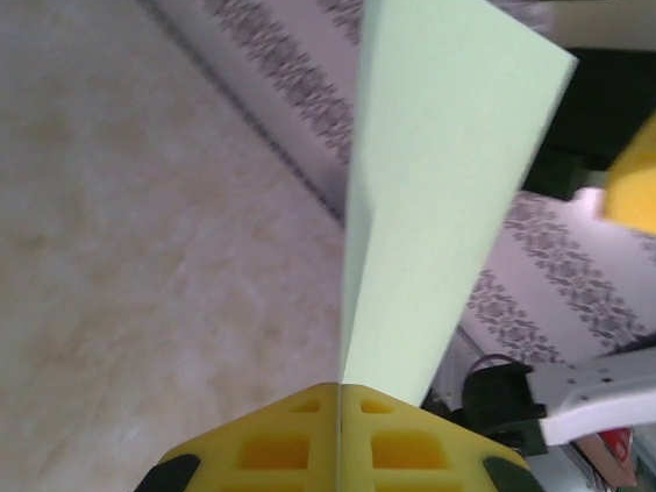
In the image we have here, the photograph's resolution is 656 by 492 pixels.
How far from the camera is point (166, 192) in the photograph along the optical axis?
45.7cm

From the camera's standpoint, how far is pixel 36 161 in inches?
14.51

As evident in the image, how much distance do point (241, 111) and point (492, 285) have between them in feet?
1.57

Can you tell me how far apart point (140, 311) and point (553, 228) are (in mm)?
581

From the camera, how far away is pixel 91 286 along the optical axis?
342mm

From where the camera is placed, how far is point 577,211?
65.3cm

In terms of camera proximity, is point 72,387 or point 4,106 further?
point 4,106

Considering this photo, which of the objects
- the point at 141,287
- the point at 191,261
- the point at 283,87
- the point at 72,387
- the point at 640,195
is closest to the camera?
the point at 640,195

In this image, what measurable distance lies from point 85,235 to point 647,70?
1.229 feet

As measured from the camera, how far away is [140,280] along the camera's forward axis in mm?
377

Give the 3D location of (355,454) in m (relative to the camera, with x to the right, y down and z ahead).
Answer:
(0.004, 0.030, 0.065)

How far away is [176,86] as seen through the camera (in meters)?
0.58

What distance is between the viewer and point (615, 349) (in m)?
0.72

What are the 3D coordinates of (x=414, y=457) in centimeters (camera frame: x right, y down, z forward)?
(1.4, 3.4, 7.4)

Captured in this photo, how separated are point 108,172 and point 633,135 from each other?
401 mm

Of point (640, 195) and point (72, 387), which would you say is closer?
point (640, 195)

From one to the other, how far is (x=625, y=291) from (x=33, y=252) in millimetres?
752

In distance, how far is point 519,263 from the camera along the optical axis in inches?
28.05

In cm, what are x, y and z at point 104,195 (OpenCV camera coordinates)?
(-19.5, -4.4, 39.9)

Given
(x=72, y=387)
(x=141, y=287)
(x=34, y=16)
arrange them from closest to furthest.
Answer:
(x=72, y=387) → (x=141, y=287) → (x=34, y=16)

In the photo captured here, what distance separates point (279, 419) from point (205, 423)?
303 millimetres

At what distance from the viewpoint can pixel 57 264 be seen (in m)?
0.33
